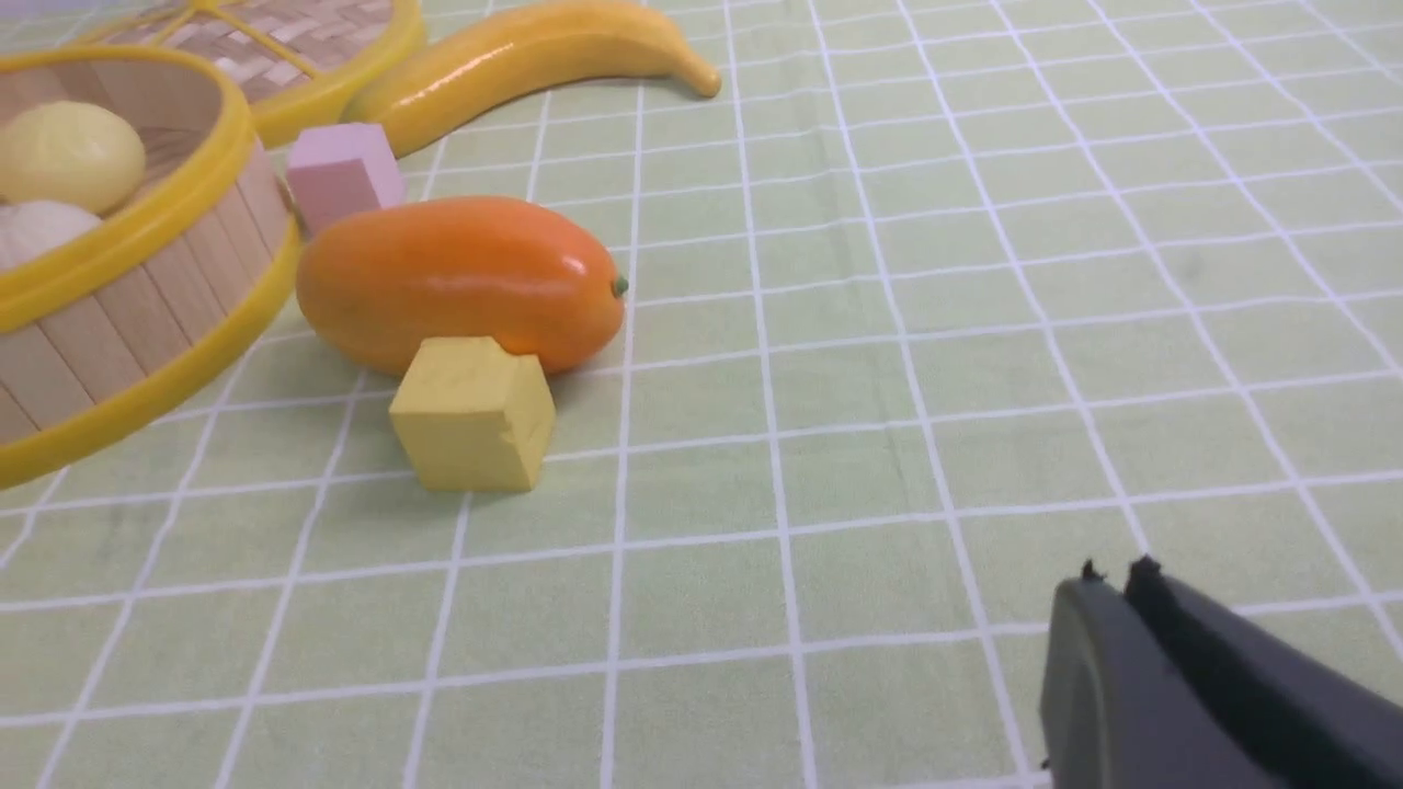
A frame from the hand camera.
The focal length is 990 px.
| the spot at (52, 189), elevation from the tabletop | 4.5 cm. |
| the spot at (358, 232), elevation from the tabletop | 4.9 cm. |
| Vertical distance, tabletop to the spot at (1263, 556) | 0.0 cm. |
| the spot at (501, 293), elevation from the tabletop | 4.3 cm. |
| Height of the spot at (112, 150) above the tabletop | 5.0 cm. |
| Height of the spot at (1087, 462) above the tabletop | 0.0 cm. |
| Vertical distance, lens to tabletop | 21.6 cm. |
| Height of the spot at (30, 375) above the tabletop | 3.5 cm. |
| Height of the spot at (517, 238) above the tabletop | 5.3 cm. |
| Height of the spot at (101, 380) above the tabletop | 2.2 cm. |
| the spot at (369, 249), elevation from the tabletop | 4.9 cm. |
